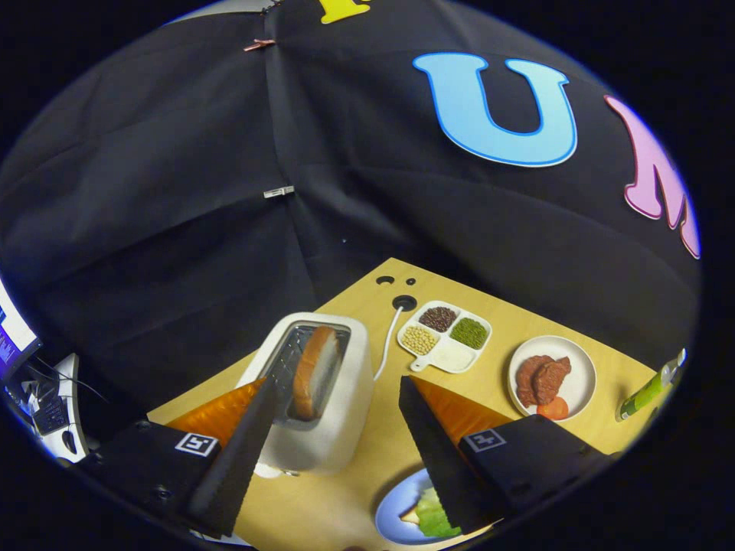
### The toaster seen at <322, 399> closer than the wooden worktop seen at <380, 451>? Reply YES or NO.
YES

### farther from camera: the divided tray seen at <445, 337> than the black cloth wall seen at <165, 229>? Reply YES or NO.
NO

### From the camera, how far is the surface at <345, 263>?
92.7 cm

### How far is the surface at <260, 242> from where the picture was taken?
79.1 cm

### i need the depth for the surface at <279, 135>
68.2 cm

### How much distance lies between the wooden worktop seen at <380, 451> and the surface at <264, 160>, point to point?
91.3 cm

